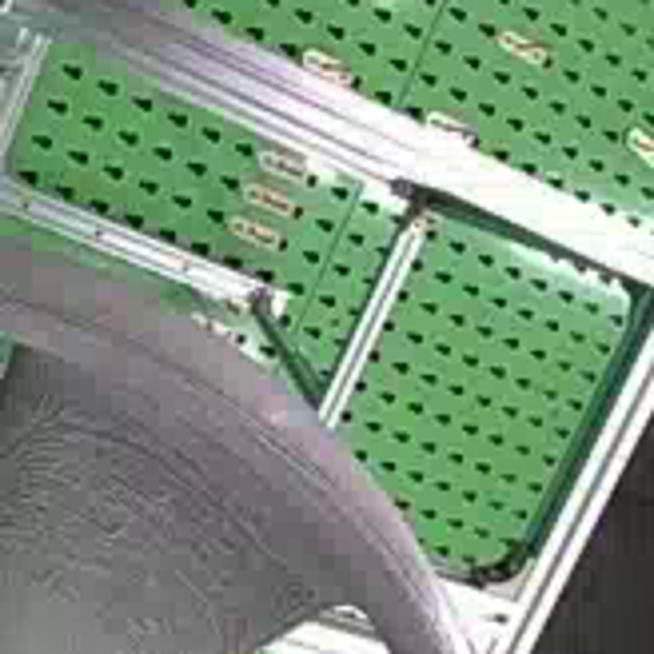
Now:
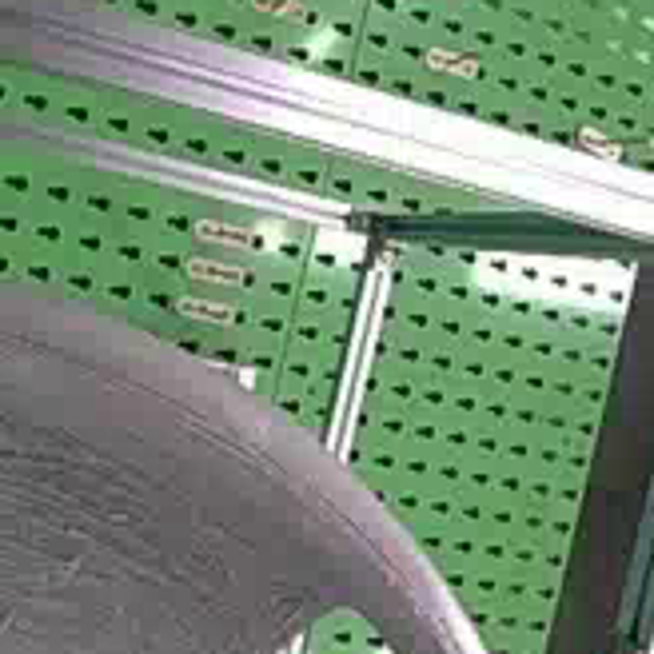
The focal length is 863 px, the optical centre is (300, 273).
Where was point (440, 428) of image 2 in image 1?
[443, 378]
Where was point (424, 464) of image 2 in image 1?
[422, 406]
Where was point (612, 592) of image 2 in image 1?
hidden
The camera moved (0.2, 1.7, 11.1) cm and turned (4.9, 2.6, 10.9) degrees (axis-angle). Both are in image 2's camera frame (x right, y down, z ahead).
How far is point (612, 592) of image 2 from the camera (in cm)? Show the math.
In image 1: hidden, so can't triangulate
Depth by eye ≈ 133.0 cm
